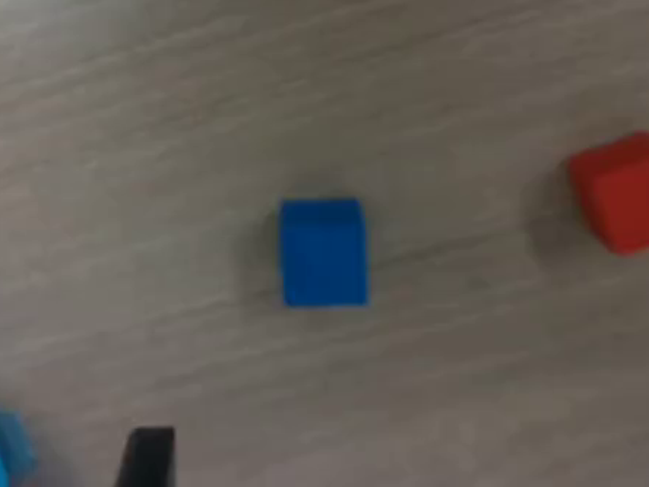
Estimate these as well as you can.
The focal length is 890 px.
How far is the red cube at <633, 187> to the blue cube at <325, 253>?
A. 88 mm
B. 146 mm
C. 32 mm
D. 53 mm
A

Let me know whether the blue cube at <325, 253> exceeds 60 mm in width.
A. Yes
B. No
B

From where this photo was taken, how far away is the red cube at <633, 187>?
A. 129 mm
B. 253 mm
B

